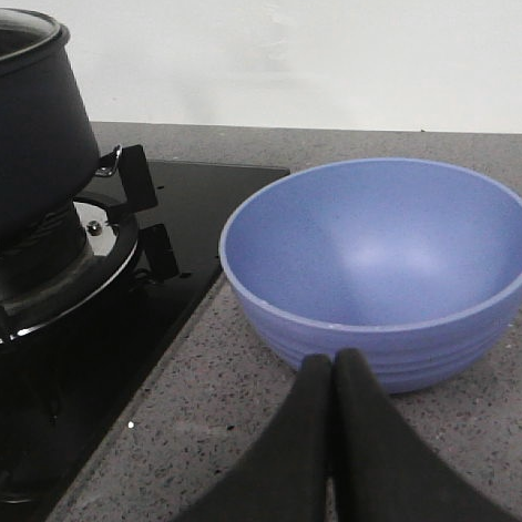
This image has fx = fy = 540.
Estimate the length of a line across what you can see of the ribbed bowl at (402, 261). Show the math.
True size ≈ 13.8 cm
Edges: (225, 228), (519, 303)
Apparent size = sqrt((519 - 225)^2 + (303 - 228)^2) = 303 px
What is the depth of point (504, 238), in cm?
27.1
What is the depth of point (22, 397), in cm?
27.6
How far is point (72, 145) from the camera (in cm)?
31.5
